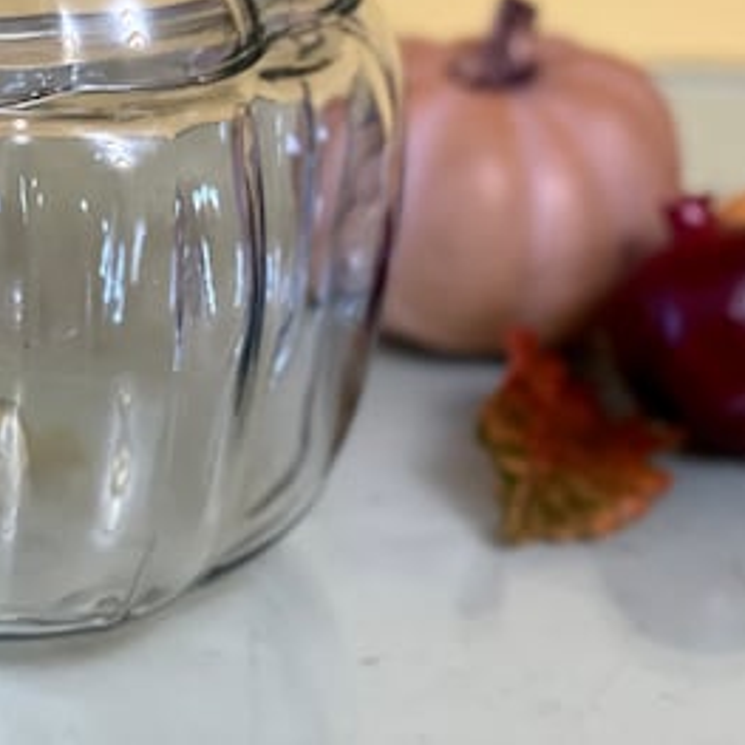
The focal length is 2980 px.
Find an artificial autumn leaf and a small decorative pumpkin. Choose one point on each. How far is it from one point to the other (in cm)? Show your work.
Artificial autumn leaf: at (565, 451), depth ≈ 78.5 cm
Small decorative pumpkin: at (522, 185), depth ≈ 84.0 cm
Offset in the image plane ≈ 6.9 cm
Depth offset = 84.0 - 78.5 = 5.5 cm
Total distance = √(offset in the image plane² + depth offset²) = √(6.9² + 5.5²) = 8.8 cm
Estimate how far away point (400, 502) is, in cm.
78.9
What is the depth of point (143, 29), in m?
0.684
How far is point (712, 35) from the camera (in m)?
1.114
